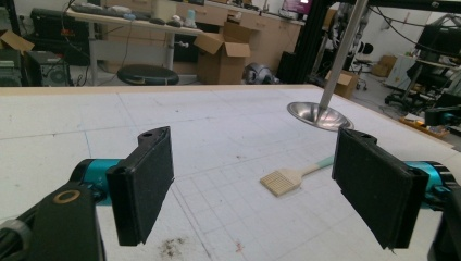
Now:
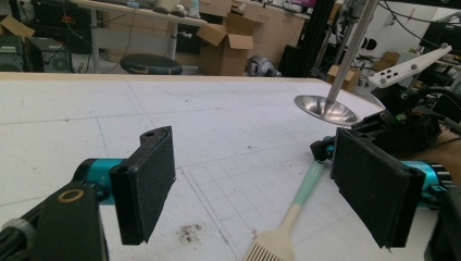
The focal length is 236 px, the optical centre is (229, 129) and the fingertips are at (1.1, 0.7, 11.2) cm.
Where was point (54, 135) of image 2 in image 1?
[40, 150]
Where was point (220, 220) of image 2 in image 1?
[204, 233]
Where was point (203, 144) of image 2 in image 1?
[192, 154]
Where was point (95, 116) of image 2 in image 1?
[83, 130]
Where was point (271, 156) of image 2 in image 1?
[260, 165]
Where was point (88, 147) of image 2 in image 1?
[74, 161]
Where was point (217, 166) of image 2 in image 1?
[204, 177]
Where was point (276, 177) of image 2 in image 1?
[264, 187]
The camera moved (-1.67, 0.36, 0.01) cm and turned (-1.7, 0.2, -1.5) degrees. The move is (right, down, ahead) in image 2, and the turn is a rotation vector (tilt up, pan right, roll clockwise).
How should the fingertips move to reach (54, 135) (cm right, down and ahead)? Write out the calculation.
In image 1: (40, 150)
Lens distortion: small, but the shift is too small to rely on once the turn is undone
Depth ~ 25.6 cm
Right of the camera ~ -19.2 cm
Down from the camera ~ 0.7 cm
From the fingertips = (right, down, depth) - fingertips = (-19.2, 0.7, 25.6) - (1.1, 0.7, 11.2) = (-20.3, 0.0, 14.4) cm
Between the fingers? no
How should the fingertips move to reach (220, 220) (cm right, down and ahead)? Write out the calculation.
In image 1: (204, 233)
Lens distortion: small
Corrected for the turn = (204, 233) rotated by (1.7, -0.2, 1.5) degrees = (201, 224)
Shift in x = 201 - 220 = -19 px
Pixels from centre = 201 - 229 = -28 px
Depth = (focal length * move right - pixels from centre * move ahead) / shift = (236 * (-1.67) - (-28) * 0.01) / (-19) = (-394.12 - (-0.28)) / (-19) = -393.84 / (-19) = 20.7 cm
Right of the camera = (x - centre x) * depth / focal length = (220 - 229) * 20.7 / 236 = -0.8 cm
Down from the camera = (y - centre y) * depth / focal length = (220 - 129) * 20.7 / 236 = 8.0 cm
From the fingertips = (right, down, depth) - fingertips = (-0.8, 8.0, 20.7) - (1.1, 0.7, 11.2) = (-1.9, 7.3, 9.5) cm
Between the fingers? no
